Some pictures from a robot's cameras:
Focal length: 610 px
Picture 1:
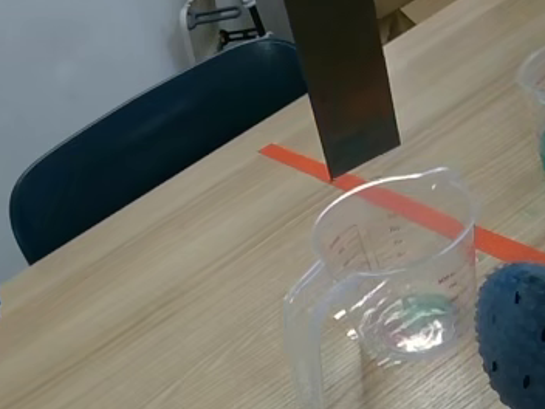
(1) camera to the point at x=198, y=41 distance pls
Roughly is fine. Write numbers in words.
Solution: Two thousand one hundred ninety-one millimetres
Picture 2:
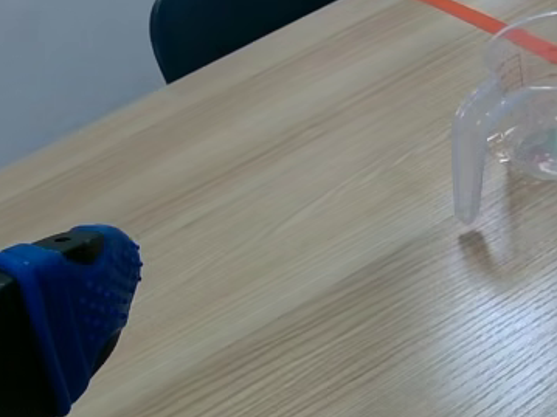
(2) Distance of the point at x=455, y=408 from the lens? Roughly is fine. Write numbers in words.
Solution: Three hundred nine millimetres
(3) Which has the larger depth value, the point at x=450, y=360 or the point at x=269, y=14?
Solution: The point at x=269, y=14
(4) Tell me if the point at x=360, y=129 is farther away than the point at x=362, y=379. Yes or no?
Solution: Yes
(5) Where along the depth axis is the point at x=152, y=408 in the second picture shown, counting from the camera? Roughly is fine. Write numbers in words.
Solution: Three hundred seventy-seven millimetres
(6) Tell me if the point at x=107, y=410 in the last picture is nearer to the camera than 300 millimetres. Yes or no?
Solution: No
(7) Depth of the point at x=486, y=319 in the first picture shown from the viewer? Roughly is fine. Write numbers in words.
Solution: One hundred twelve millimetres
